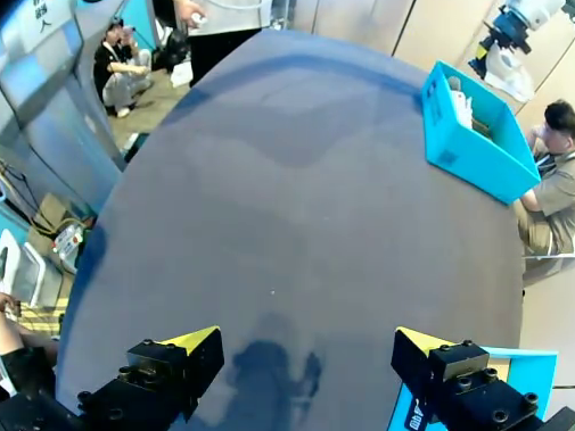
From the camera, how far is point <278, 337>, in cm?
31.8 centimetres
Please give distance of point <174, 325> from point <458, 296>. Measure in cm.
50.2 centimetres
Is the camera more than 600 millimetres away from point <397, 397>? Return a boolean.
false
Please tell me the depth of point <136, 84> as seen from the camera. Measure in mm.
1683 millimetres
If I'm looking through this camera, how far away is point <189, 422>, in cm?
24.5 centimetres
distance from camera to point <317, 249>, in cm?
38.1 centimetres
